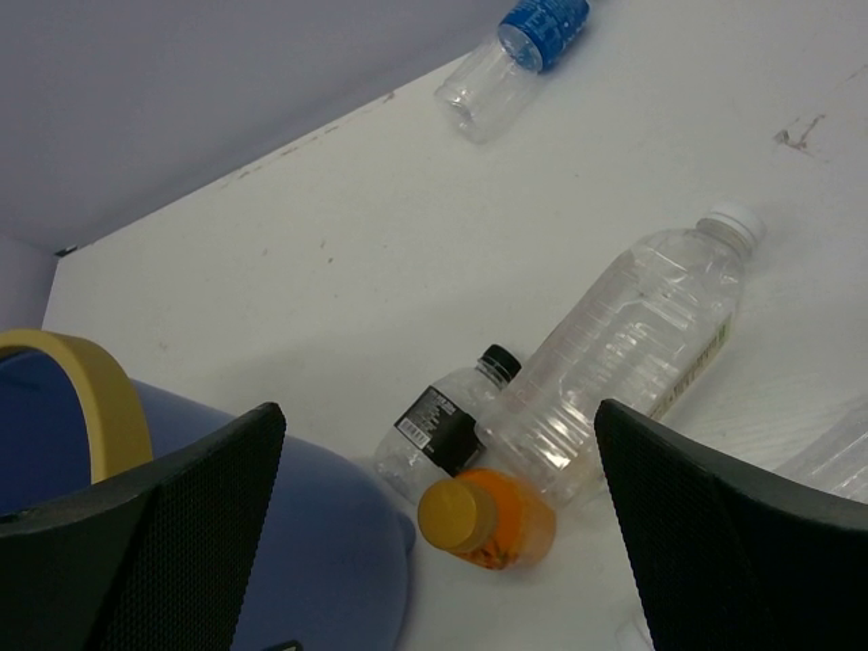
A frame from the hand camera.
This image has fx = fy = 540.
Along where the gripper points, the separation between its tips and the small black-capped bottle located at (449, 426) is 12 cm.
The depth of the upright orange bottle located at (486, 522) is 30 cm.
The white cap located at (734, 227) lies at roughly 34 cm from the camera.
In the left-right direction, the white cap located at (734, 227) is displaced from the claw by 19 cm right.
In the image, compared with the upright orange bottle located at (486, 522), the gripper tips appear higher.
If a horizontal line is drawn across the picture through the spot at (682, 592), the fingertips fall above it.
